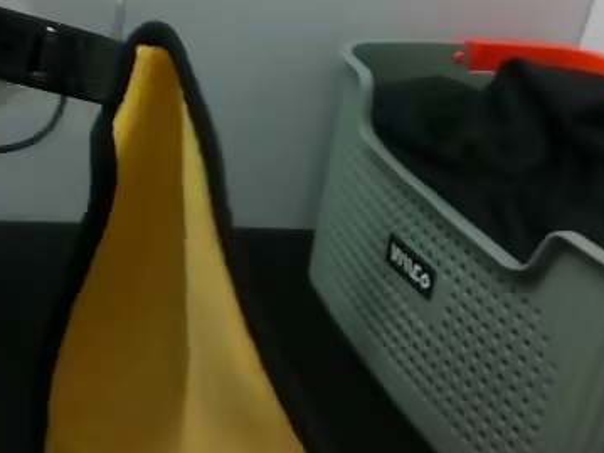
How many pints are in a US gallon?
There are eight pints in a US gallon.
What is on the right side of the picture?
A grey-green plastic basket.
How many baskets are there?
There is one basket.
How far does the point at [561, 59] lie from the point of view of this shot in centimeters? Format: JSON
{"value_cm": 88.5}
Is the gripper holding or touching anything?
Yes, it seems to be holding a yellow cloth with a black edge.
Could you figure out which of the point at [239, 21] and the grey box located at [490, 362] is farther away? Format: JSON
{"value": "point at [239, 21]"}
